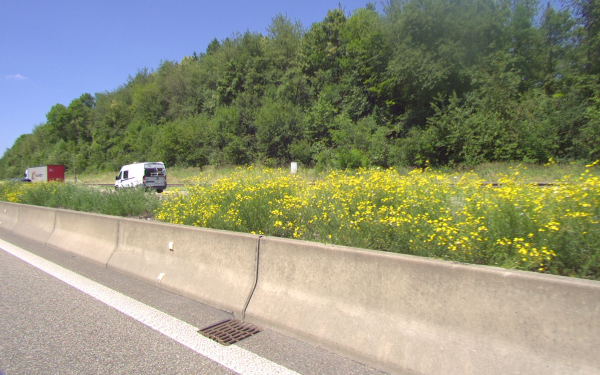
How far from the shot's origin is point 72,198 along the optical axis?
10.5m

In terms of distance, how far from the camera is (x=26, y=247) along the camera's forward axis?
8435mm

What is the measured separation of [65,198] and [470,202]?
36.5 ft

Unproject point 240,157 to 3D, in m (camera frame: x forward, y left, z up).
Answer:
(43.57, 6.98, 3.39)

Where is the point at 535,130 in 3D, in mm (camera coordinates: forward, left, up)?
(30977, -18817, 4441)

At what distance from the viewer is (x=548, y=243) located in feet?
8.94

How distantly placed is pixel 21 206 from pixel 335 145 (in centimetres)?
3265

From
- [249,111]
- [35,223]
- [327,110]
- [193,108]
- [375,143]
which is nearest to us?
[35,223]

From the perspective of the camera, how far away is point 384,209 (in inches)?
139

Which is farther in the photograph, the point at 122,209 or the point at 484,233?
the point at 122,209

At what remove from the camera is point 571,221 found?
9.42 ft

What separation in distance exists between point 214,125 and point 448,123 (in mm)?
29766

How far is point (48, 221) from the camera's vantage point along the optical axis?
29.0 ft

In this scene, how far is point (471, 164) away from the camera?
27.8 metres

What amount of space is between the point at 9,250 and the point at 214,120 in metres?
41.8

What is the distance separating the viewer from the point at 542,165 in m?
24.0

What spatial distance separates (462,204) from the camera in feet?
10.7

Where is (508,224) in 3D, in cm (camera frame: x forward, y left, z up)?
(293, -157, -27)

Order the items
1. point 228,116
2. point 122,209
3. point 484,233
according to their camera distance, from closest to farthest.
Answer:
1. point 484,233
2. point 122,209
3. point 228,116

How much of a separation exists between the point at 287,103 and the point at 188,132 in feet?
46.6

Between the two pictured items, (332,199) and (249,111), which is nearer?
(332,199)

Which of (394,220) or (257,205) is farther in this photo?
(257,205)

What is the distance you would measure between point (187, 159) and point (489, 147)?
3780cm
